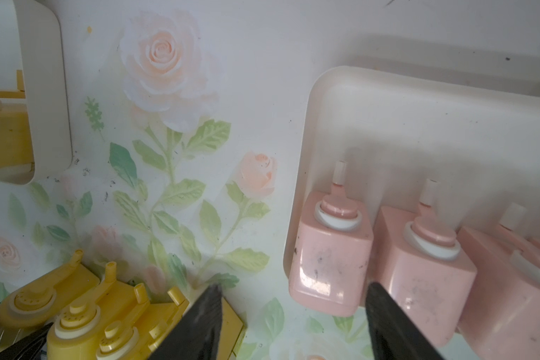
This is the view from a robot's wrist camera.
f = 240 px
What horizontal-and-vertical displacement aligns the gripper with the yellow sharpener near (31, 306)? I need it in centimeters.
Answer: 27.9 left; 15.3 down
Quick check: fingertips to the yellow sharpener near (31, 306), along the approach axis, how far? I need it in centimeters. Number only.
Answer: 9.3
